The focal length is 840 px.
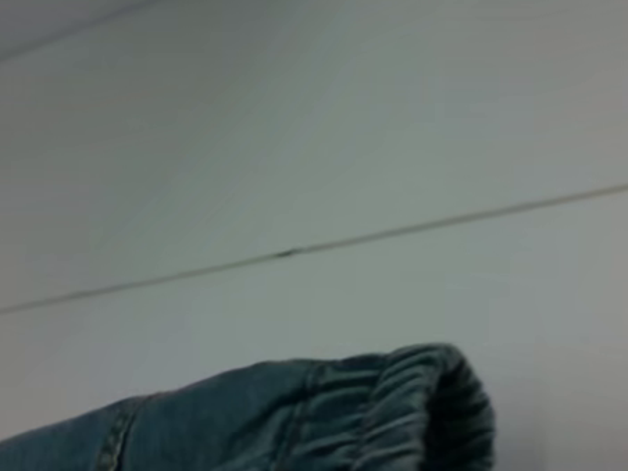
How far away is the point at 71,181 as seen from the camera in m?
0.654

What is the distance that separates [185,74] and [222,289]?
0.376 m

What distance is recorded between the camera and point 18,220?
2.080ft

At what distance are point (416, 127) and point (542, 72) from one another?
0.074 meters

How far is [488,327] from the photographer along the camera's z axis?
1.072 ft

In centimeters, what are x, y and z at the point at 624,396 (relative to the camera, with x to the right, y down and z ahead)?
(9.9, 5.1, 27.6)

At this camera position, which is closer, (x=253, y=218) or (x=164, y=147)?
(x=253, y=218)

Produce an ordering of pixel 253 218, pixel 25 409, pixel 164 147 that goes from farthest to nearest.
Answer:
pixel 164 147, pixel 253 218, pixel 25 409

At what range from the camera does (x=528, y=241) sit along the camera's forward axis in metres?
0.360

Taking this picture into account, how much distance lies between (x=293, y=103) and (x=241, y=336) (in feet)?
0.819

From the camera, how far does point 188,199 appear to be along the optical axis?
537 millimetres

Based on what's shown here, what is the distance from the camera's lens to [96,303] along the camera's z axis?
0.474 metres

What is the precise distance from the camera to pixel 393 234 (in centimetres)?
40.5

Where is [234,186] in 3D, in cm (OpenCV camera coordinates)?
(-5.0, -3.0, 52.3)

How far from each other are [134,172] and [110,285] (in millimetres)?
151

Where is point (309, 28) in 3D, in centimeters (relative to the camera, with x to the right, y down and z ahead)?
(-0.4, -17.6, 71.6)

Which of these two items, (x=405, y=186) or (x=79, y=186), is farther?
(x=79, y=186)

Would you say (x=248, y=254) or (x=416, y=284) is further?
(x=248, y=254)

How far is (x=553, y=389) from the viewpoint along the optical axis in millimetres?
290

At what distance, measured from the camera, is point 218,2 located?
3.012ft

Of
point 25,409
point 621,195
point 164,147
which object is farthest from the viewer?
point 164,147

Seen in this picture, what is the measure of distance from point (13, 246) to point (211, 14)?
394 mm

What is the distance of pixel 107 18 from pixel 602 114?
770 millimetres
